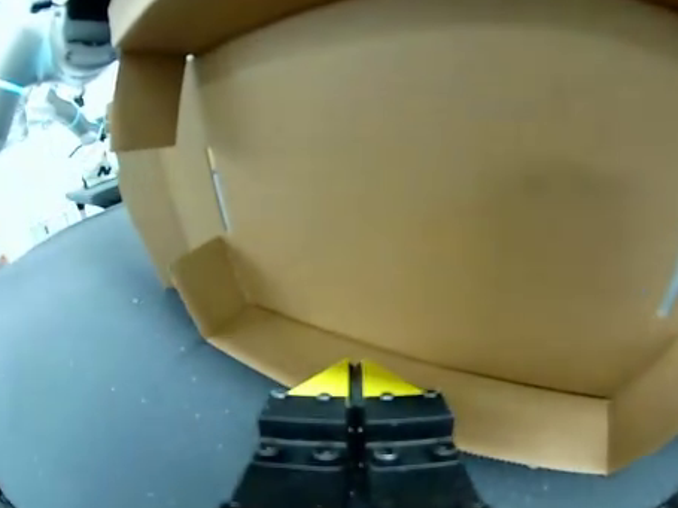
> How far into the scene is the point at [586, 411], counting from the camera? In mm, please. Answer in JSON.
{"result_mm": 75}
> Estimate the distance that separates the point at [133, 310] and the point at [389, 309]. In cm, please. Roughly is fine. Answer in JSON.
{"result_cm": 17}
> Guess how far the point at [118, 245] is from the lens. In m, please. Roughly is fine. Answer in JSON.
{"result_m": 0.31}
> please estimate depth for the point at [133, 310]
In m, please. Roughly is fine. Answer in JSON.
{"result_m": 0.18}
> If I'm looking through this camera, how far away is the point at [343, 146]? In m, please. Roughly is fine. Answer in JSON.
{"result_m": 0.10}
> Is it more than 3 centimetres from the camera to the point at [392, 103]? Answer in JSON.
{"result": true}
